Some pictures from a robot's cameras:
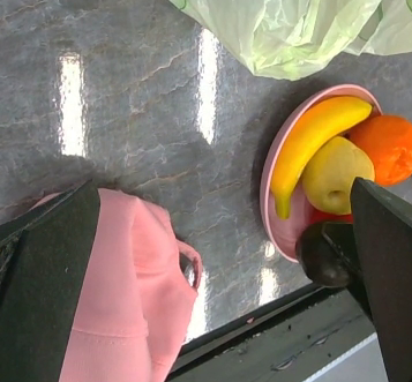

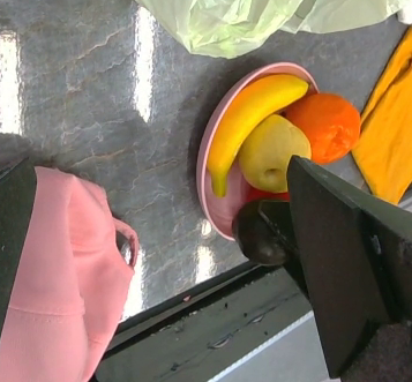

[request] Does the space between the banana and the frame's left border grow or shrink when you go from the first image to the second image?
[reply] Shrink
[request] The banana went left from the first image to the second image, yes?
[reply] Yes
